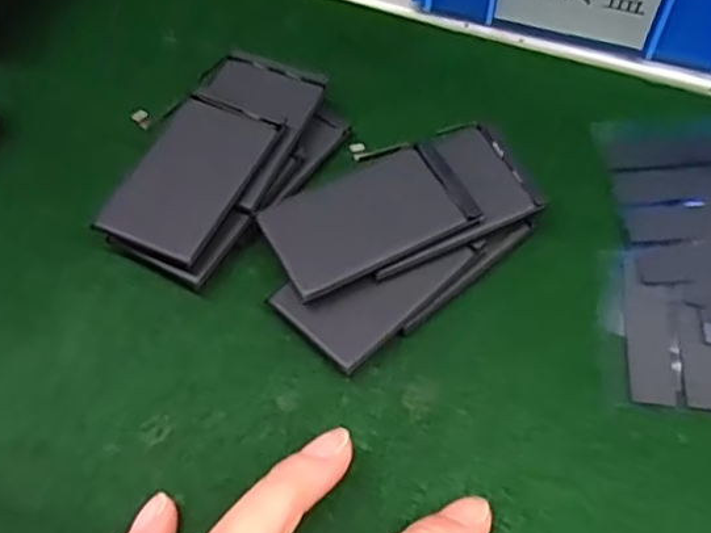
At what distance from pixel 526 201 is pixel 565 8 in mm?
84

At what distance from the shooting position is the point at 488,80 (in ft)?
0.900

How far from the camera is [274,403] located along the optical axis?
20.9 cm

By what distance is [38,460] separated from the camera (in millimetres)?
202

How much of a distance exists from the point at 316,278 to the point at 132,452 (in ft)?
0.218

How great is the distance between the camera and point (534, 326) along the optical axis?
220 mm

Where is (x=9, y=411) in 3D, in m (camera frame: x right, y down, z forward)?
(-0.092, 0.039, 0.209)

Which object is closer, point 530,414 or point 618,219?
point 530,414

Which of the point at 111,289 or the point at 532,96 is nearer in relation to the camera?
the point at 111,289

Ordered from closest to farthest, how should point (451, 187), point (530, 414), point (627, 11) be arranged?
1. point (530, 414)
2. point (451, 187)
3. point (627, 11)

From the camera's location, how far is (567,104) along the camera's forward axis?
0.268 m

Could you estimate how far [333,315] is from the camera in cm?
21.4

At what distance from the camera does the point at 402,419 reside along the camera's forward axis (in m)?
0.206

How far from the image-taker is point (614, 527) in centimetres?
18.9

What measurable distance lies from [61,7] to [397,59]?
125 mm

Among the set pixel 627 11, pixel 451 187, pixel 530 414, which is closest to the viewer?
pixel 530 414

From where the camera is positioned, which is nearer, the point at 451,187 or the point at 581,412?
the point at 581,412

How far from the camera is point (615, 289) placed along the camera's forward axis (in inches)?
8.85

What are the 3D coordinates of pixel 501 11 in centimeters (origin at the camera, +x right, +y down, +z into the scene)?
(5.3, -9.2, 27.8)

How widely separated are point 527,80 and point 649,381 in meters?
0.119

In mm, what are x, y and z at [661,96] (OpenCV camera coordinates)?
(108, -60, 271)

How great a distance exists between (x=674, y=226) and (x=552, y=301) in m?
0.048
